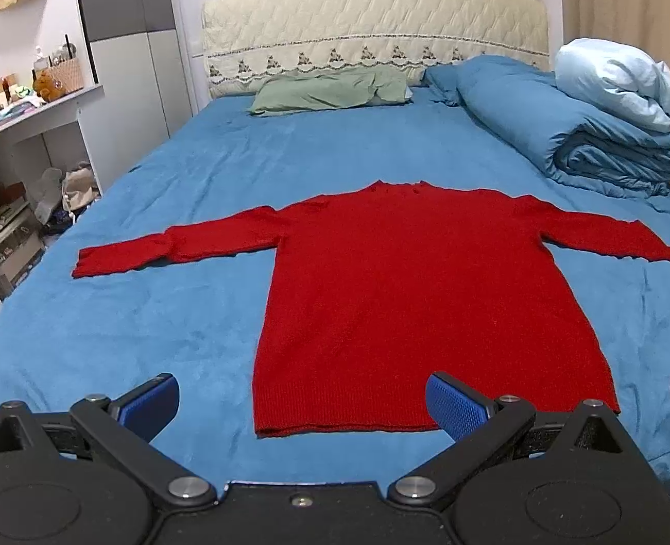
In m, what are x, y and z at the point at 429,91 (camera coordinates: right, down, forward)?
(0.442, -0.825, 1.561)

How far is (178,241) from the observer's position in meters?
0.639

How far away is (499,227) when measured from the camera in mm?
630

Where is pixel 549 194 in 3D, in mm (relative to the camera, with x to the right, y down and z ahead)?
(481, -177, 739)

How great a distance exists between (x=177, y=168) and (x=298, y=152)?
13.36 inches

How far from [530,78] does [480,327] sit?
969mm

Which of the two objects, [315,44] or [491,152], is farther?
[315,44]

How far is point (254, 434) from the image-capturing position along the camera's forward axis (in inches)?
13.49

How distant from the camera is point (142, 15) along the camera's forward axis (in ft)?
4.068

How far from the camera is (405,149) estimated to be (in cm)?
98.2

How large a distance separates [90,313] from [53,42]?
110.7 centimetres

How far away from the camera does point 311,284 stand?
52.9 centimetres

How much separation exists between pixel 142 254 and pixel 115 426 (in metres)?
0.601

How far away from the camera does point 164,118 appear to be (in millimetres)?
1529

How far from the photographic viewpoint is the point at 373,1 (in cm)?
149.6

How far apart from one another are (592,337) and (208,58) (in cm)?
198.0

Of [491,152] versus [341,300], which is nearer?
[341,300]

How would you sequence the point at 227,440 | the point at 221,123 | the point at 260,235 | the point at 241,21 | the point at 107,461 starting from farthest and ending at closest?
the point at 241,21, the point at 221,123, the point at 260,235, the point at 227,440, the point at 107,461

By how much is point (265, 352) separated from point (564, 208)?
0.662 metres

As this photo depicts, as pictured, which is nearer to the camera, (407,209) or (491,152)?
(407,209)

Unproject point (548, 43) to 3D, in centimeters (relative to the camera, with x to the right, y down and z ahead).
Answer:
(114.7, -121.1, 150.5)

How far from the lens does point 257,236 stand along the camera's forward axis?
0.632 meters

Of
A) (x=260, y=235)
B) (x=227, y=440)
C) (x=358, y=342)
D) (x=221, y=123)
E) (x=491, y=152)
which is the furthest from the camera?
(x=221, y=123)
